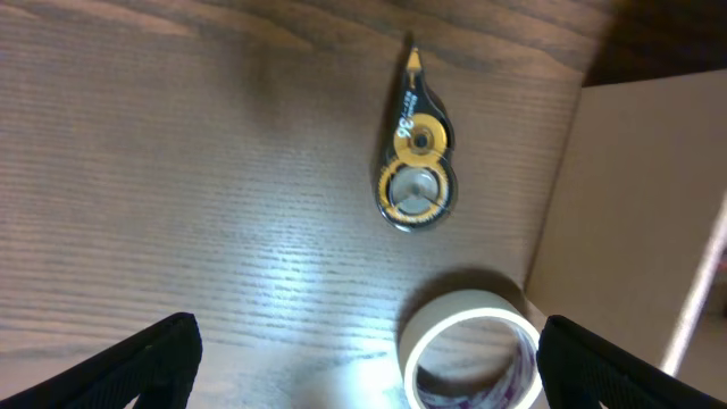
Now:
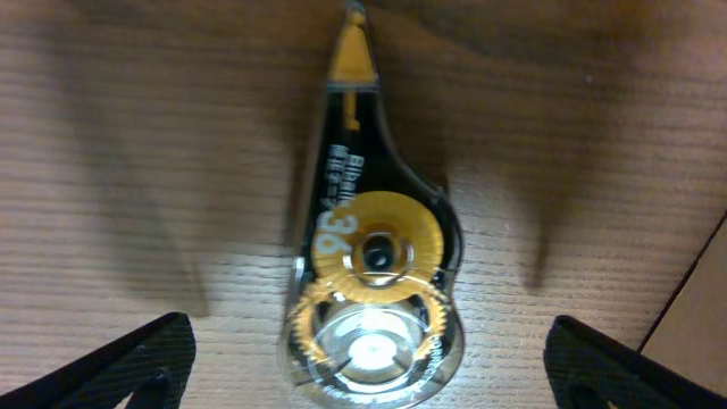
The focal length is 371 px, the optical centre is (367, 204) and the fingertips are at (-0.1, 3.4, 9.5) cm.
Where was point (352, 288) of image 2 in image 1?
[409, 157]
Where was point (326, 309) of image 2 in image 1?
[399, 169]
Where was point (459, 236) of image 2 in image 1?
[453, 136]
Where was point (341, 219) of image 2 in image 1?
[407, 122]
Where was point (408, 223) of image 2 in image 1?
[433, 129]
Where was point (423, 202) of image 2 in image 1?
[439, 120]
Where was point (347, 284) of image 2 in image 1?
[407, 154]
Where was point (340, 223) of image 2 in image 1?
[407, 123]
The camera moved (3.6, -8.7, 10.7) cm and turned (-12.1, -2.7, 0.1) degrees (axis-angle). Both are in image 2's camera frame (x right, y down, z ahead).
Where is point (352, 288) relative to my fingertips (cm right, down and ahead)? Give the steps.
Match in image 1: (409, 157)
Lens distortion: small
Without the rotation = (409, 157) rotated by (12.1, 2.7, -0.1) degrees = (429, 73)
Parallax in y = 73 - 288 = -215 px
Pixels from centre = 73 - 204 = -131 px
Depth = (focal length * move down - pixels from centre * move ahead) / parallax = (371 * (-8.7) - (-131) * 10.7) / (-215) = (-3227.7 - (-1401.7)) / (-215) = -1826 / (-215) = 8.5 cm
Right of the camera = (x - centre x) * depth / focal length = (352 - 367) * 8.5 / 371 = -0.3 cm
Down from the camera = (y - centre y) * depth / focal length = (288 - 204) * 8.5 / 371 = 1.9 cm
Offset = (right, down, depth) - fingertips = (-0.3, 1.9, 8.5) - (-0.1, 3.4, 9.5) = (-0.2, -1.5, -1.0) cm
If I closed now, would that point be between the fingertips? maybe
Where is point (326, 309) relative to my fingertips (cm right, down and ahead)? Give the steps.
Match in image 1: (399, 169)
Lens distortion: small
Without the rotation = (399, 169) rotated by (12.1, 2.7, -0.1) degrees = (418, 87)
Parallax in y = 87 - 309 = -222 px
Pixels from centre = 87 - 204 = -117 px
Depth = (focal length * move down - pixels from centre * move ahead) / parallax = (371 * (-8.7) - (-117) * 10.7) / (-222) = (-3227.7 - (-1251.9)) / (-222) = -1975.8 / (-222) = 8.9 cm
Right of the camera = (x - centre x) * depth / focal length = (326 - 367) * 8.9 / 371 = -1.0 cm
Down from the camera = (y - centre y) * depth / focal length = (309 - 204) * 8.9 / 371 = 2.5 cm
Offset = (right, down, depth) - fingertips = (-1.0, 2.5, 8.9) - (-0.1, 3.4, 9.5) = (-0.9, -0.9, -0.6) cm
If I closed now, would that point be between the fingertips? maybe
